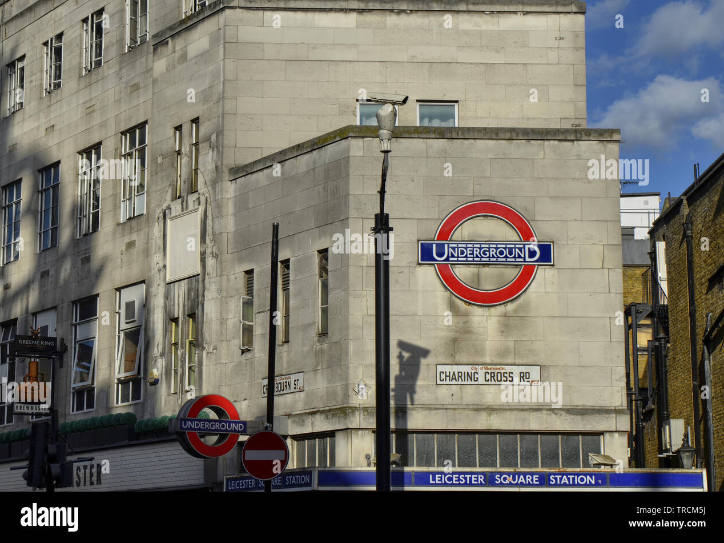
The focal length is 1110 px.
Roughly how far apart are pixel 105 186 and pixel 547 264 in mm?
15183

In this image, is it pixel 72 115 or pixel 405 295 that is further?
pixel 72 115

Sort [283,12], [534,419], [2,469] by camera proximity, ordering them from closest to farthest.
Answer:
[534,419]
[283,12]
[2,469]

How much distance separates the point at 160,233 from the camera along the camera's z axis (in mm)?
31146

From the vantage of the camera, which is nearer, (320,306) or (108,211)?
(320,306)

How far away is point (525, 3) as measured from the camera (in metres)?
29.7

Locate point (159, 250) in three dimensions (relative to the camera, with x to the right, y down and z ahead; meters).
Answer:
(-5.64, -0.57, 31.05)

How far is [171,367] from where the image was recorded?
2971 cm

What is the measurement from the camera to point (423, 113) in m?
29.6

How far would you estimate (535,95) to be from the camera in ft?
96.4

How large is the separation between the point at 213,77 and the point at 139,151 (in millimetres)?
4315

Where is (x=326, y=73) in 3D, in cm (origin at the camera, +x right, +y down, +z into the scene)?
(-93, -525, 2955)

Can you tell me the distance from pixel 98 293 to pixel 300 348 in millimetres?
10328

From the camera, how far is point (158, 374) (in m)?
30.1

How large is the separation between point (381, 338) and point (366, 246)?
672 cm

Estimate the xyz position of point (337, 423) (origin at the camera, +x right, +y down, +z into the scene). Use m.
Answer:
(-0.53, 3.34, 24.39)

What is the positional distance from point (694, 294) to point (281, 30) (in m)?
16.5

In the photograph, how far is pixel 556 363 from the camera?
24.8 meters

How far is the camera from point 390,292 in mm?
24827

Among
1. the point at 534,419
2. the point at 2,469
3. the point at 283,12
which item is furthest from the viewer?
the point at 2,469

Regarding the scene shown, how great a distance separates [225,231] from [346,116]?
4.44m

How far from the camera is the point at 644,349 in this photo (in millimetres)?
48175

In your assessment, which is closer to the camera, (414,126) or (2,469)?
(414,126)
